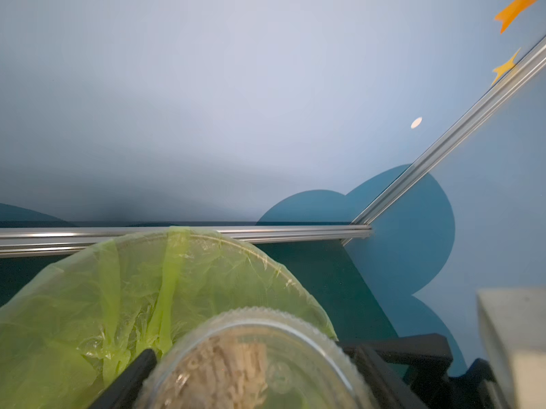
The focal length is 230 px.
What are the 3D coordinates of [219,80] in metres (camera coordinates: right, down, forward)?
(-0.069, -0.146, 0.296)

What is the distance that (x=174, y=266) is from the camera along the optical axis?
0.649 ft

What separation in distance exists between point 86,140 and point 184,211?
0.660 ft

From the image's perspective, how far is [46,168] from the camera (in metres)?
0.282

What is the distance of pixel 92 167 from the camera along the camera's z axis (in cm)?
30.8

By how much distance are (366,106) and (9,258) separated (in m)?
0.630

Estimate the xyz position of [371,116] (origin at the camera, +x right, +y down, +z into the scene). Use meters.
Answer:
(0.178, -0.148, 0.452)

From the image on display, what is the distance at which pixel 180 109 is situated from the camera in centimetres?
30.3

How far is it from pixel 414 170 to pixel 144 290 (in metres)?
0.686

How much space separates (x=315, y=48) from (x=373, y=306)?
659mm

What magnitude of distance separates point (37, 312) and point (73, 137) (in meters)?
0.231

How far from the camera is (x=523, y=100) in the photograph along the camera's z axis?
0.552m

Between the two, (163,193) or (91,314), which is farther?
(163,193)

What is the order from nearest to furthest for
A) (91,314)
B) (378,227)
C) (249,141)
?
(91,314) → (249,141) → (378,227)

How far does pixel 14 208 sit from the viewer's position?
0.300 m

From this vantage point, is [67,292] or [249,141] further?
[249,141]

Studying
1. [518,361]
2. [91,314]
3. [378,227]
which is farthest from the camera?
[378,227]

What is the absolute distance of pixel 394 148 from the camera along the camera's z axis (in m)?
0.557

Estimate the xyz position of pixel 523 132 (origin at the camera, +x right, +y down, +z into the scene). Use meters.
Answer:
(0.526, -0.140, 0.550)

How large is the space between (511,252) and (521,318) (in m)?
0.603

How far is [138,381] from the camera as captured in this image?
66 mm

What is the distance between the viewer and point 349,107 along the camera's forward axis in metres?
0.414
